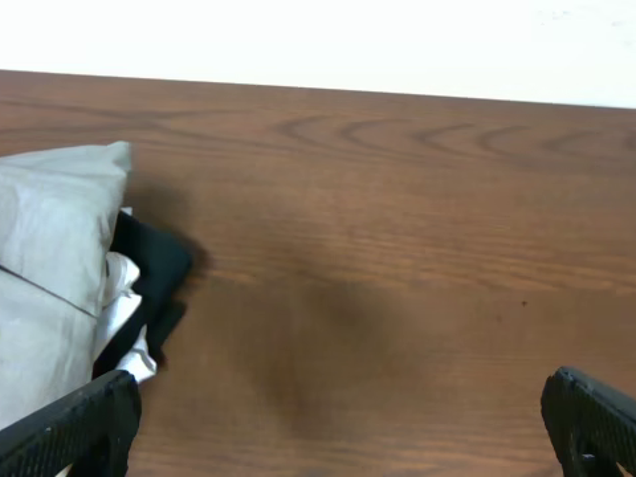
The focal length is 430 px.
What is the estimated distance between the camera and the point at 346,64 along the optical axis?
635 millimetres

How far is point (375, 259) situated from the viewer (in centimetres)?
49.5

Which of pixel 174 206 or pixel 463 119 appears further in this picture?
pixel 463 119

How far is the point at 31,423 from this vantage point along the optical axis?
68 mm

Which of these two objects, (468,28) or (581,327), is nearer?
(581,327)

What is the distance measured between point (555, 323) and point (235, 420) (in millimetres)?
347

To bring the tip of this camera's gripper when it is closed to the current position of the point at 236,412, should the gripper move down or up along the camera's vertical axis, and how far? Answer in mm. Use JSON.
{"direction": "down", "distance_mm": 125}

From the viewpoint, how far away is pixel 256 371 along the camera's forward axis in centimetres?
41.7

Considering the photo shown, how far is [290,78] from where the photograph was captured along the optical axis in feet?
2.17

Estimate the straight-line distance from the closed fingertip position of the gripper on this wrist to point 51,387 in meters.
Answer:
0.24

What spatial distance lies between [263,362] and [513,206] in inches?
14.59

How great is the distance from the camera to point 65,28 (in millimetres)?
614

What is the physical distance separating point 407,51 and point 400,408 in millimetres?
483

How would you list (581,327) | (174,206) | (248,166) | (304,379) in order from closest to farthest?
(304,379) < (581,327) < (174,206) < (248,166)

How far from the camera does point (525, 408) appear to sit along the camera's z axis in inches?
15.80

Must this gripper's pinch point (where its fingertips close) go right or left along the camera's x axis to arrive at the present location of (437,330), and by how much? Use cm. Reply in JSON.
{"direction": "right", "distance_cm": 12.2}

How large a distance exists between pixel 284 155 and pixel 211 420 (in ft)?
1.12

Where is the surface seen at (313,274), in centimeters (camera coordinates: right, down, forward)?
(-0.5, 4.0, 48.0)

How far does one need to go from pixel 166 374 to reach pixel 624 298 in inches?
19.85

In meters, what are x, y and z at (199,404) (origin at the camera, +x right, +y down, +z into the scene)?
(-0.108, 0.152, 0.398)

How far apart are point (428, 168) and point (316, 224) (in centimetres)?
18.2

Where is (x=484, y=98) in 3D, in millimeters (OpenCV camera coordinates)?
(267, -224, 673)

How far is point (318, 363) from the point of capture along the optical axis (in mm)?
424

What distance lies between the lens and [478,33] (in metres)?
0.59

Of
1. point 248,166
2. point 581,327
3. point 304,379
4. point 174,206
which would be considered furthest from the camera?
point 248,166

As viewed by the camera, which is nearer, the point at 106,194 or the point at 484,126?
the point at 106,194

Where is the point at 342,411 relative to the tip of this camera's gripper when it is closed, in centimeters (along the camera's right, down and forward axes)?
(1.8, 12.7, 30.3)
